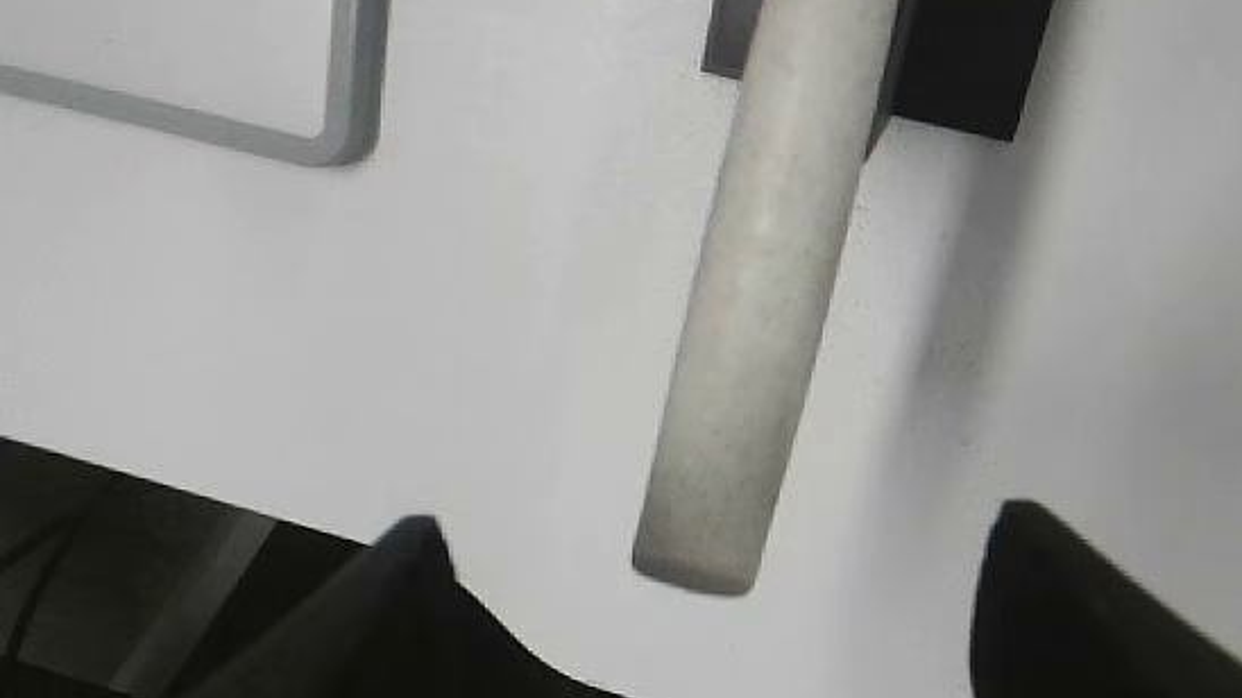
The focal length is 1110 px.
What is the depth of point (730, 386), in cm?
14.4
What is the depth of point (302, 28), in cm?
28.9
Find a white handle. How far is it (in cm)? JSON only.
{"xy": [828, 12], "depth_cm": 13.2}
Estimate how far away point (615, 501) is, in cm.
32.2
